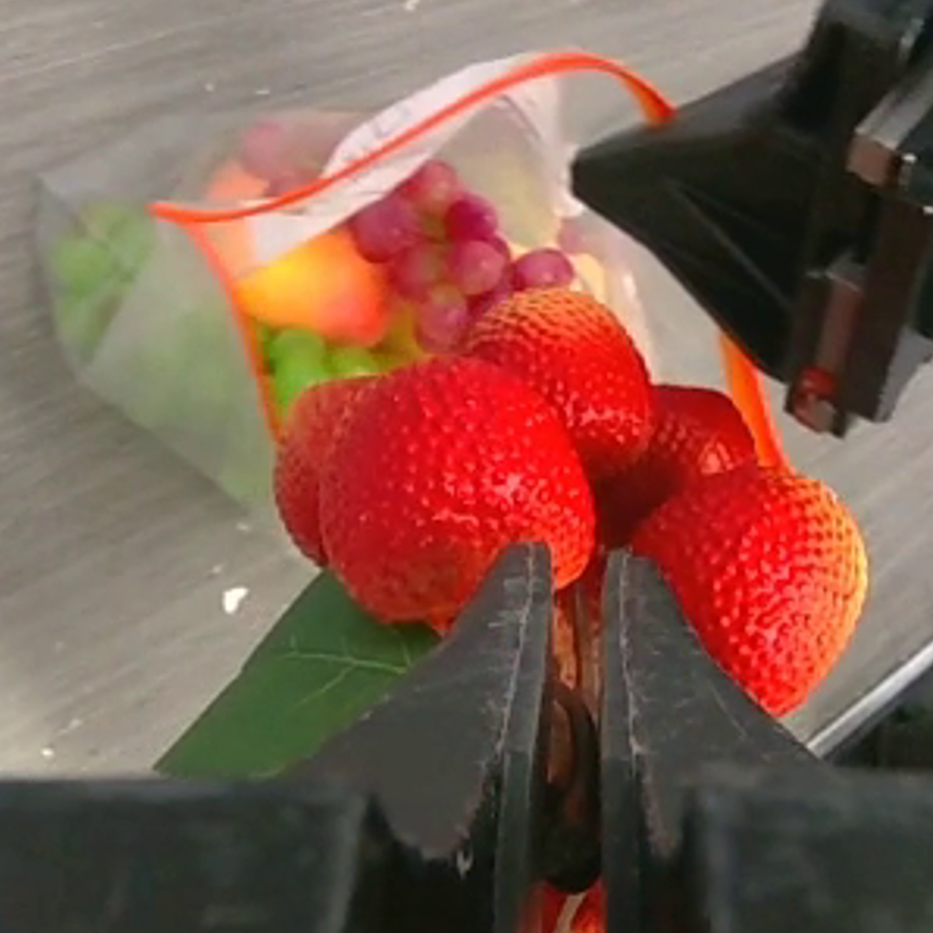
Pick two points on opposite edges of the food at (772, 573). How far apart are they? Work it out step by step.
Actual span ≈ 3.2 cm
Opposite edges: (702, 479), (835, 657)
Span in the image = √((835 - 702)² + (657 - 479)²) = 222 px
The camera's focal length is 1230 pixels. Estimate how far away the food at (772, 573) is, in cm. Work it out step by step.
Depth = focal length · actual span / span in the image = 1230 · 3.2 / 222 = 17.7 cm
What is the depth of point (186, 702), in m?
0.45
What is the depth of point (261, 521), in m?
0.48
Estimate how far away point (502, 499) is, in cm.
16.6
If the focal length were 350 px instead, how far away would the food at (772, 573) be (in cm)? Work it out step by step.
Depth = focal length · actual span / span in the image = 350 · 3.2 / 222 = 5.0 cm
